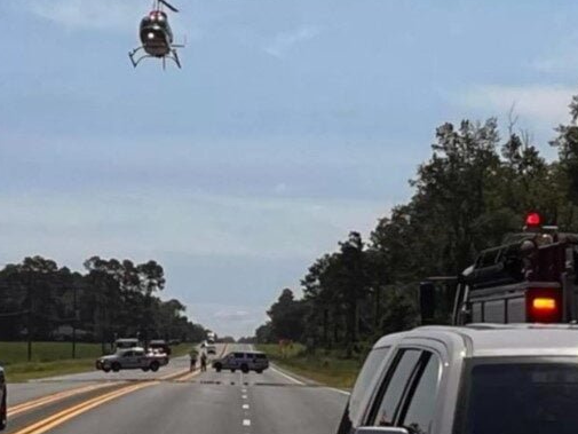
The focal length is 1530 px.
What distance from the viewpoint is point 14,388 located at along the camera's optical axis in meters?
52.0

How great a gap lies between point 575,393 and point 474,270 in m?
10.8

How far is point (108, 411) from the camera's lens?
33.8 metres

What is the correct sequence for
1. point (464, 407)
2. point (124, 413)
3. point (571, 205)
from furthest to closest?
1. point (571, 205)
2. point (124, 413)
3. point (464, 407)

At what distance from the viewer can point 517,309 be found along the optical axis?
571 inches

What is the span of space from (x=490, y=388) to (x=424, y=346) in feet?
2.89

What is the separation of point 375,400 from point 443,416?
5.43 feet

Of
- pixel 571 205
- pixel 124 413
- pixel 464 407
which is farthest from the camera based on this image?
pixel 571 205

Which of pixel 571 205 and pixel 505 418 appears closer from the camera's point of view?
pixel 505 418

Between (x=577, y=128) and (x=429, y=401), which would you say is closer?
(x=429, y=401)

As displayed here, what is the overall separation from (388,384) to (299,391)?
44454 mm

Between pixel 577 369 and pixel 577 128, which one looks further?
pixel 577 128

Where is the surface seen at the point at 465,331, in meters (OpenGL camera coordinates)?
(0.82, -0.53, -7.11)

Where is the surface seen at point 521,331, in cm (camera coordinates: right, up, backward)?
(107, -53, -709)

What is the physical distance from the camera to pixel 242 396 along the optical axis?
4502 centimetres

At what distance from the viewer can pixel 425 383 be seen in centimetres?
700

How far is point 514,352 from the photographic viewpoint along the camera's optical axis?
659cm

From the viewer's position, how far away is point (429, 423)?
651 centimetres

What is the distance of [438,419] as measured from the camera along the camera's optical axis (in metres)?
6.33

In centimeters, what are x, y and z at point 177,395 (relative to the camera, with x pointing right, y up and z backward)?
(-323, -520, -4437)

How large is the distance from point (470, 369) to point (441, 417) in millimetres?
277

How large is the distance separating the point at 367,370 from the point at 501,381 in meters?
2.18

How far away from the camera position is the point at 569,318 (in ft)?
46.0
